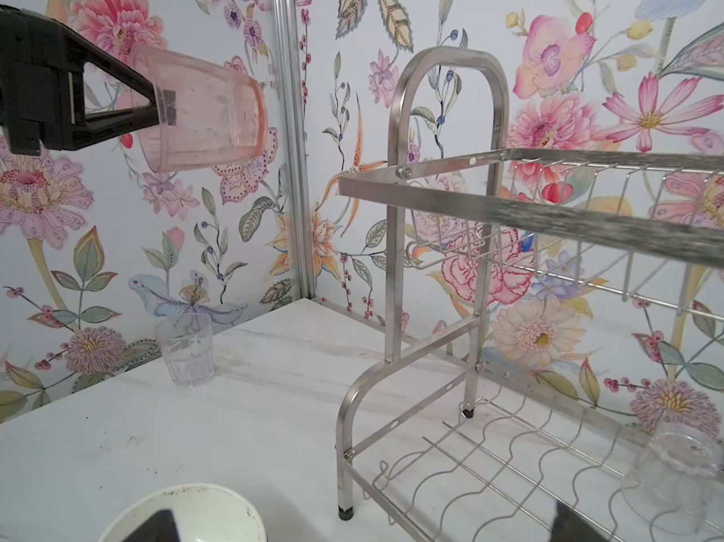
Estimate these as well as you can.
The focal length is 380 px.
Which one is more distant from the lens: the dish rack or the pink tumbler? Use a full sentence. -> Comparing the dish rack with the pink tumbler, the object at greater depth is the dish rack.
How far does the pink tumbler at (211, 102) sit from the dish rack at (471, 485)? Use a full sentence. -> The distance separating the dish rack at (471, 485) and the pink tumbler at (211, 102) is roughly 17.2 in.
Before the grasp: does the pink tumbler fit within a 2.2 in grip aperture? -> No.
